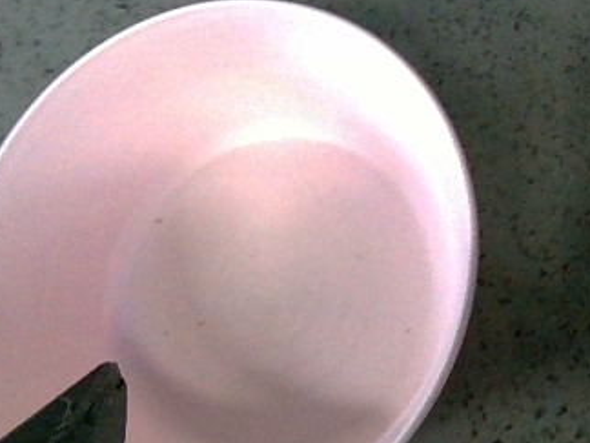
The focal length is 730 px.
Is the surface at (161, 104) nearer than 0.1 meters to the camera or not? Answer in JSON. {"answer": false}
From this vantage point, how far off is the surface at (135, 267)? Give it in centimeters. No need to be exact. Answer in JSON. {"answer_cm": 21}
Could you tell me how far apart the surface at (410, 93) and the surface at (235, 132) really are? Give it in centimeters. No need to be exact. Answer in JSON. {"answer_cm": 7}
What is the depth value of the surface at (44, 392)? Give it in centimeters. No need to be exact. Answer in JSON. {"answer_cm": 18}
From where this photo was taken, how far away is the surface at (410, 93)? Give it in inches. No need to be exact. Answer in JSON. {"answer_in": 6}
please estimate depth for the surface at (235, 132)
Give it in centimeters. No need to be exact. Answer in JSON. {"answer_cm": 21}
